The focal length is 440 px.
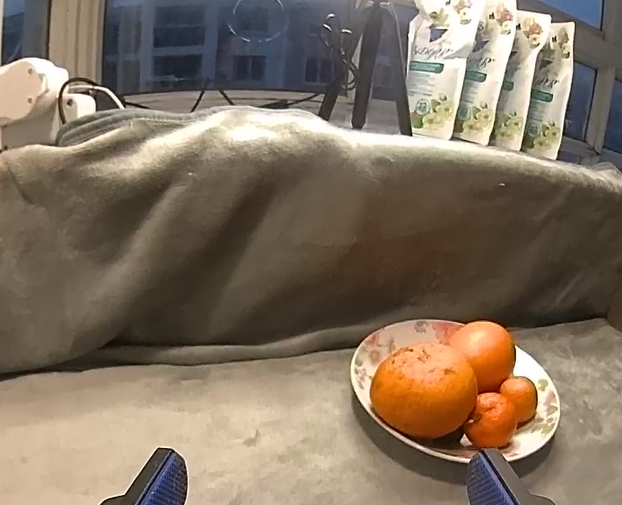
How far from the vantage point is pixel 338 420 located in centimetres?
31.6

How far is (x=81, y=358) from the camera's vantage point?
1.166 feet

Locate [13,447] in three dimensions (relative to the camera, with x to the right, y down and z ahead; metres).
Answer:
(-0.231, 0.135, 0.252)

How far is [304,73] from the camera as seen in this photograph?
42.57 inches

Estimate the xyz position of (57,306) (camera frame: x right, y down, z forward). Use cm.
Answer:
(-21.3, 3.6, 32.1)

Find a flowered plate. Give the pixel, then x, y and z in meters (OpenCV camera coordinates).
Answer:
[545,427], at (0.179, 0.126, 0.278)

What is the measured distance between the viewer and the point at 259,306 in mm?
382

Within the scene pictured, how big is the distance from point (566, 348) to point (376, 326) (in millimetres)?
225

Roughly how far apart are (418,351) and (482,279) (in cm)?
19.1

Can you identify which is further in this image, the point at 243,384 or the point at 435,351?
the point at 243,384

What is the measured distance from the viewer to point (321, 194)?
0.35m

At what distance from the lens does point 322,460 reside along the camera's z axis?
0.911 ft

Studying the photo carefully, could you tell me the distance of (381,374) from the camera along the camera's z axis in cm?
28.1

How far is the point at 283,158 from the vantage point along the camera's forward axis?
1.124ft

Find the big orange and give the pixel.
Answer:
(423, 388)

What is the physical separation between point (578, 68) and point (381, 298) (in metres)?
1.36

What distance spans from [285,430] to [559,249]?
359 millimetres

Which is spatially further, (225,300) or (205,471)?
(225,300)

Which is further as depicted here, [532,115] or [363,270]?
[532,115]
